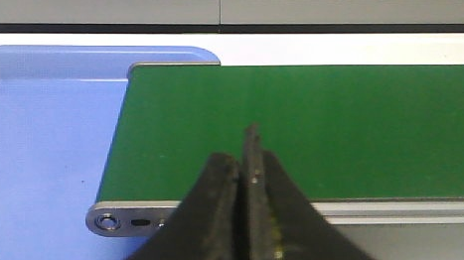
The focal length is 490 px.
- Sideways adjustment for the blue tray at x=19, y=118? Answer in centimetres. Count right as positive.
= -20.0
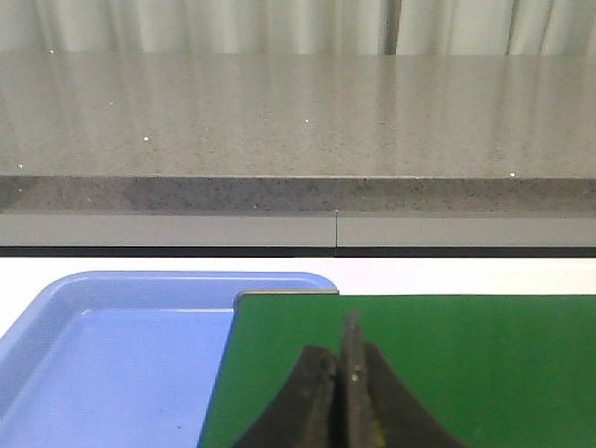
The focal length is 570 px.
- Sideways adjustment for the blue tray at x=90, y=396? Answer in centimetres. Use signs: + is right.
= -18.0
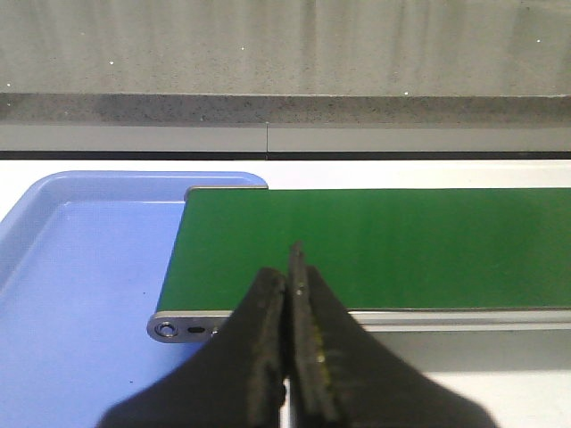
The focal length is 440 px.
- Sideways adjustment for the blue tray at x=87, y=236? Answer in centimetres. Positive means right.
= -20.0
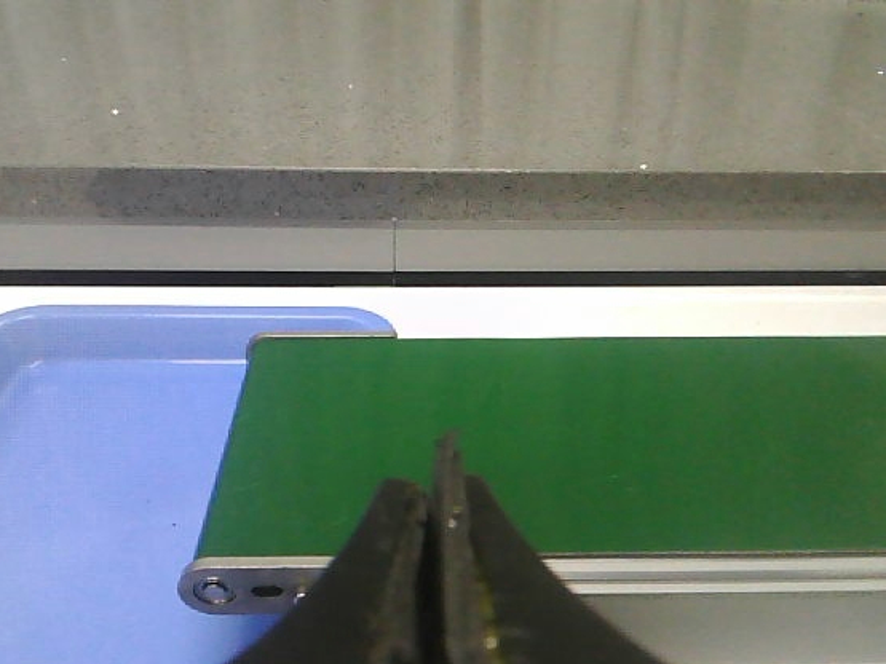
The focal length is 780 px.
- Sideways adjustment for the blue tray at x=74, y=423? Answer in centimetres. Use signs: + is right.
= -20.0
